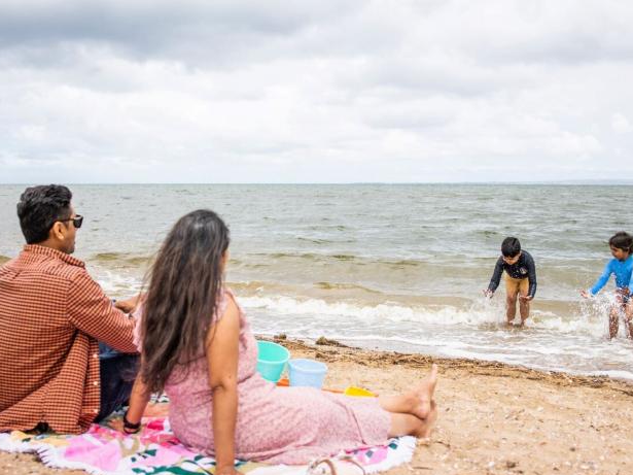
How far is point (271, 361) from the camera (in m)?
4.643
